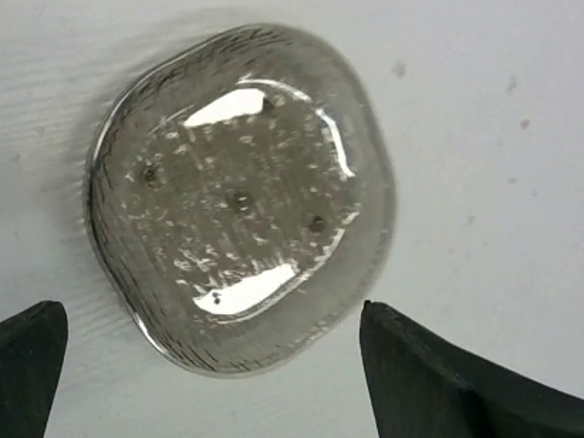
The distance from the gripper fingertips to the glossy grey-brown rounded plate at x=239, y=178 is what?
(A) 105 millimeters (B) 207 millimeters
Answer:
A
